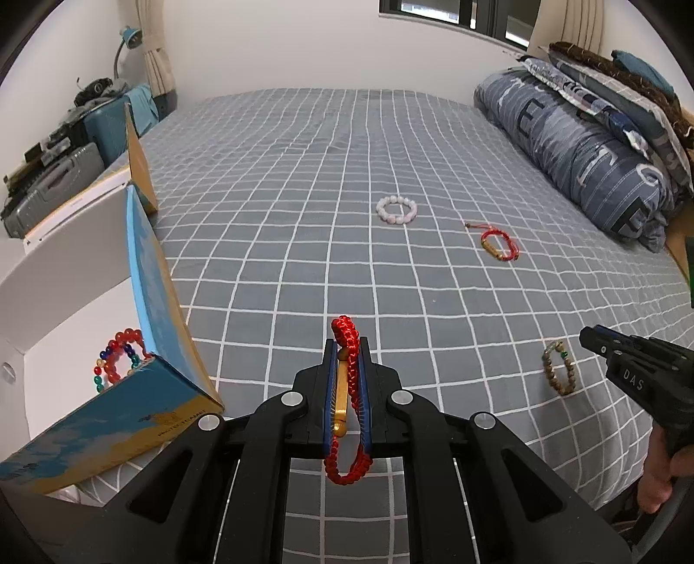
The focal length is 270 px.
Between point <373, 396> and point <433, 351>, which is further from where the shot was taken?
point <433, 351>
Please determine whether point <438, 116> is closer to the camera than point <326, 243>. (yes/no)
no
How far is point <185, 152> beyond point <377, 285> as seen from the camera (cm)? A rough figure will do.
32 cm
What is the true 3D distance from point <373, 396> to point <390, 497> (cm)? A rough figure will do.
14 cm
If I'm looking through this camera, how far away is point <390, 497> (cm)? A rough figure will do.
14 cm
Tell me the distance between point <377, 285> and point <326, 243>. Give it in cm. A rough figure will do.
9 cm
